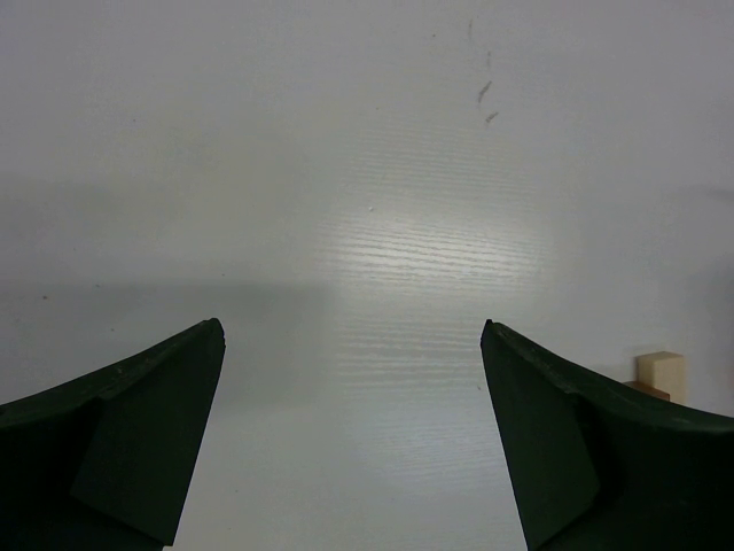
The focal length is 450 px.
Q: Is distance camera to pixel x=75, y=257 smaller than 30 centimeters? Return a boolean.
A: True
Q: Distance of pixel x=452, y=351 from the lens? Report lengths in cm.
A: 29.5 centimeters.
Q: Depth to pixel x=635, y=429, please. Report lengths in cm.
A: Maybe 6.5 centimeters.
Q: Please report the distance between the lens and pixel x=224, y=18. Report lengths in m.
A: I'd estimate 0.249 meters.
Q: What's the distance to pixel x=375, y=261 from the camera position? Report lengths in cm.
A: 27.9 centimeters.
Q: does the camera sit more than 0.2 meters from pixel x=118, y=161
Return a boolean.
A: True
